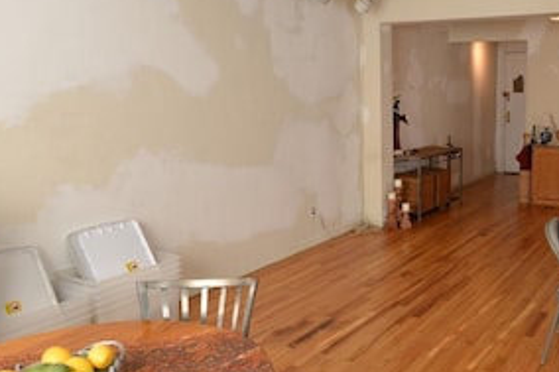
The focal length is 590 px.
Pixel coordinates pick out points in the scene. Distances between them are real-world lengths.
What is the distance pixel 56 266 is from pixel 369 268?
240 cm

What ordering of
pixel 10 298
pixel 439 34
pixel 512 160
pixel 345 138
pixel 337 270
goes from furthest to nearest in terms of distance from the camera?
pixel 512 160
pixel 439 34
pixel 345 138
pixel 337 270
pixel 10 298

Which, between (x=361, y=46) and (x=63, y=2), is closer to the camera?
(x=63, y=2)

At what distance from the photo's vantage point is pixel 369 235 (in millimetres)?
6283

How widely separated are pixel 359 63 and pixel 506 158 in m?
5.04

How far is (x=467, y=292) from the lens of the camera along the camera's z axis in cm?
439

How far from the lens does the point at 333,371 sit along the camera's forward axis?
3341 millimetres

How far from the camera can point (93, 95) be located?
4.10m

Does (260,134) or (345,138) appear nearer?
(260,134)

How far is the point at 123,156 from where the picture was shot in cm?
430

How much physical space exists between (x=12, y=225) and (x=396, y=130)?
461cm

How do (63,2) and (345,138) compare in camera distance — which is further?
(345,138)

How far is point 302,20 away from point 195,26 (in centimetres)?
126

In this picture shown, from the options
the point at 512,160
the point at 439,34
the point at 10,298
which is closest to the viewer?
the point at 10,298

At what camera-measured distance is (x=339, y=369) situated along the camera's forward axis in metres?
3.36

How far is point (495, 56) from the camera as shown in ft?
32.3

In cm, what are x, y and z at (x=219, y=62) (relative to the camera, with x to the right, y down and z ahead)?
(-43, -98, 485)

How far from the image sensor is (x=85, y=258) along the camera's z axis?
4005 millimetres

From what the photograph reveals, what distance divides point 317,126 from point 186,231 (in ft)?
5.97

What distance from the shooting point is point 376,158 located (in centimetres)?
642

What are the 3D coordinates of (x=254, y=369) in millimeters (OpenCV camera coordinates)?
(-56, 550, 1856)

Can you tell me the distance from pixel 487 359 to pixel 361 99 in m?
3.70

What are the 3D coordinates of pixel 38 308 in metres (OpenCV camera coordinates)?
(-1.26, 0.66, 3.64)
